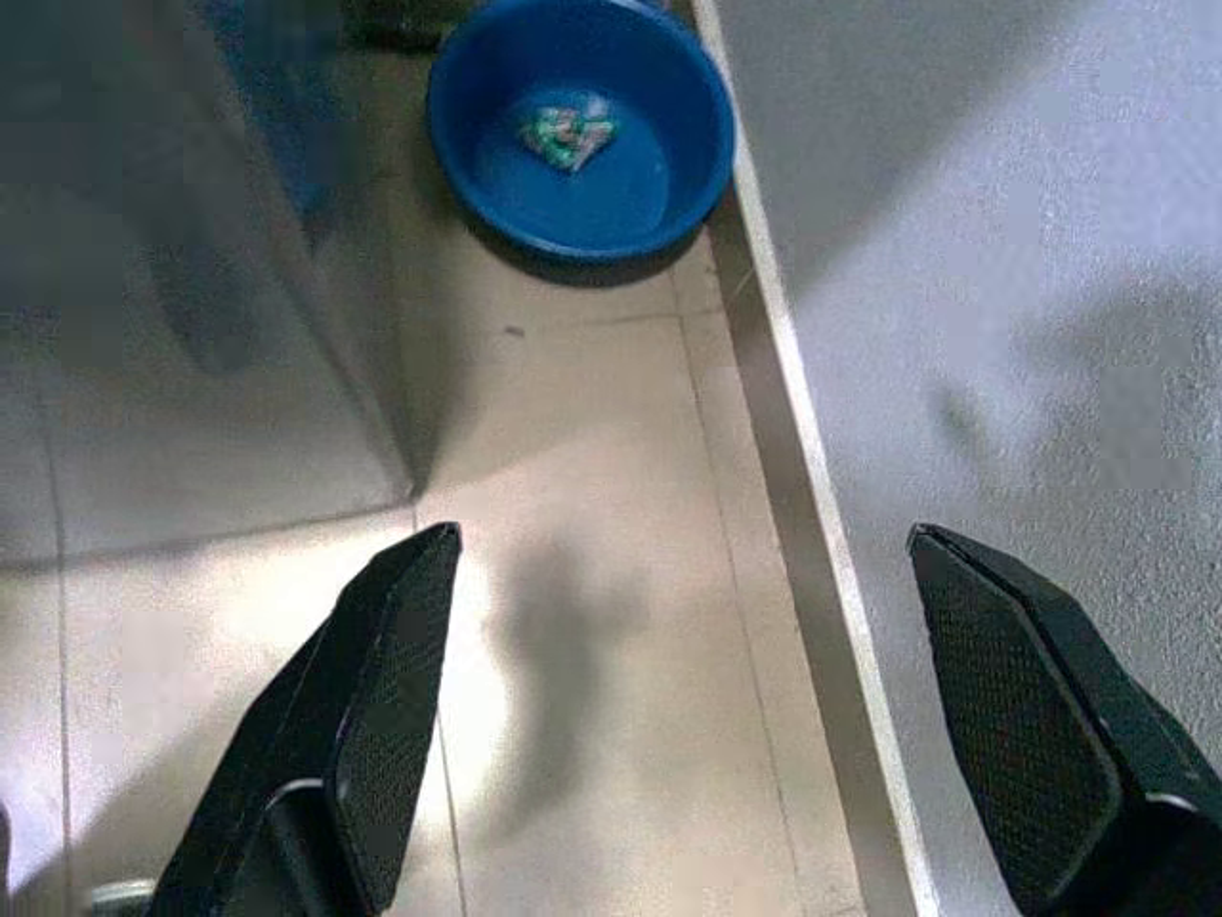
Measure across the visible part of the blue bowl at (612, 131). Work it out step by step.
Actual span: about 27.9 cm
Opposite edges: (430, 131), (732, 131)
Apparent span = 732 - 430 = 302 px
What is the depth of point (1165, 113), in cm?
31.4
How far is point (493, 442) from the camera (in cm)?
72.3
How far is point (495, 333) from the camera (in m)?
0.762
